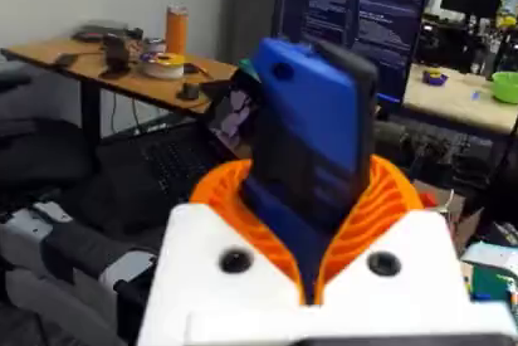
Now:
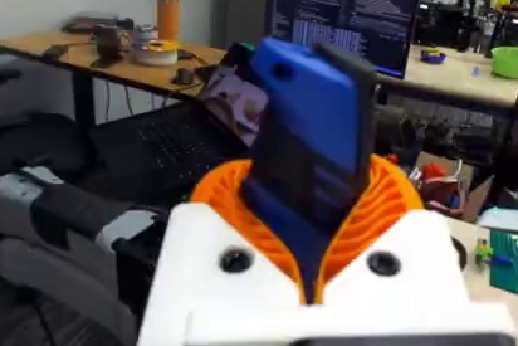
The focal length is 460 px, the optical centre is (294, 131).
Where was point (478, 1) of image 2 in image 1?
[484, 20]
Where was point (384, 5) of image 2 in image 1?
[386, 34]
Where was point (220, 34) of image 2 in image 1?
[227, 48]
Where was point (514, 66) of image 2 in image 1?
[514, 91]
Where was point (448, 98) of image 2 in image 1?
[447, 122]
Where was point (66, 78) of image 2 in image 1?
[74, 88]
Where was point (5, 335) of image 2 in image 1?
[3, 337]
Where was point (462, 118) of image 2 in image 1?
[461, 138]
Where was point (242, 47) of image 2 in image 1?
[245, 73]
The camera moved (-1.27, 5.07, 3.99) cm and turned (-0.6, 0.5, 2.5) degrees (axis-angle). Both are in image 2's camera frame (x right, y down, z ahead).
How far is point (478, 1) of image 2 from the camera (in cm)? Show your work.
Match in image 1: (484, 20)
Lens distortion: small
Without the rotation = (484, 20) rotated by (0.6, -0.5, -2.5) degrees = (475, 7)
Disparity in y = 7 - 1 = 6 px, too small to triangulate
Estimated depth: about 491.7 cm
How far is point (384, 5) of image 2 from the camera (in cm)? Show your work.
Match in image 1: (386, 34)
Lens distortion: small
Without the rotation = (386, 34) rotated by (0.6, -0.5, -2.5) degrees = (378, 25)
Disparity in y = 25 - 5 = 20 px
Pixels from centre = 25 - 131 = -106 px
Depth = (focal length * move down - pixels from centre * move ahead) / disparity = (460 * 5.07 - (-106) * 3.99) / 20 = (2332.2 - (-422.94)) / 20 = 2755.14 / 20 = 137.8 cm
